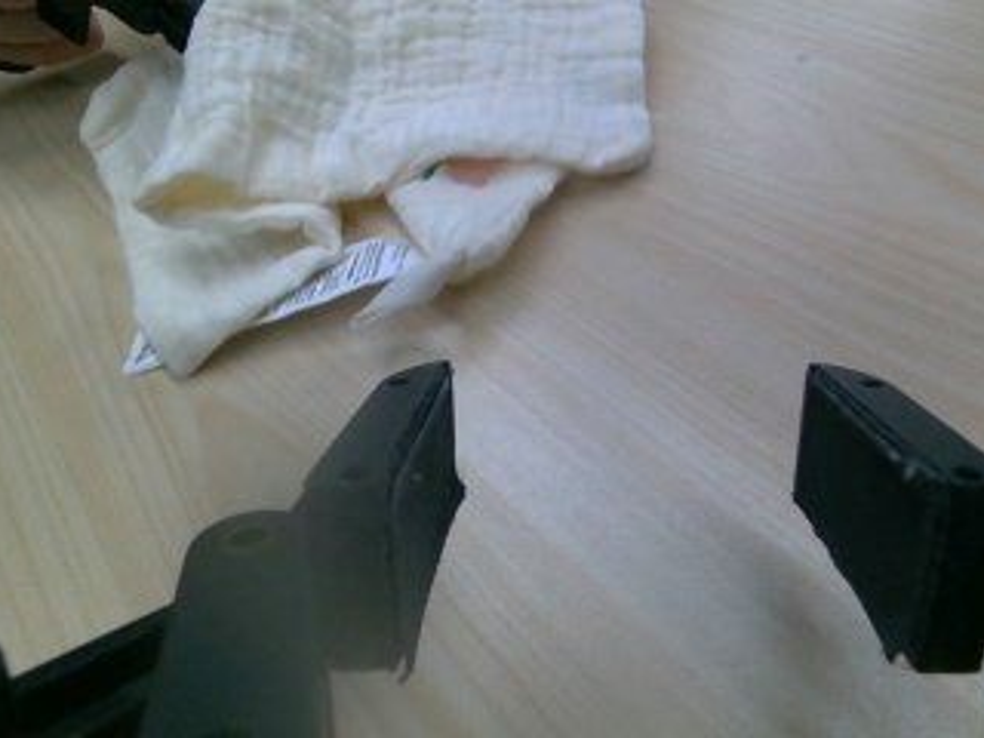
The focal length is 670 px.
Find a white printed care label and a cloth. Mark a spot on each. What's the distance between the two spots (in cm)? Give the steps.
White printed care label: pixel (376, 259), depth ~ 19.3 cm
Cloth: pixel (321, 99), depth ~ 22.3 cm
Gap in the image plane ~ 6.5 cm
Depth gap = 22.3 - 19.3 = 3.0 cm
Total distance = sqrt(gap in the image plane**2 + depth gap**2) = sqrt(6.5**2 + 3.0**2) = 7.2 cm
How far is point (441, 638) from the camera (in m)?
0.128
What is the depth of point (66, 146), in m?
0.266
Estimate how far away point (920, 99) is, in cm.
19.7
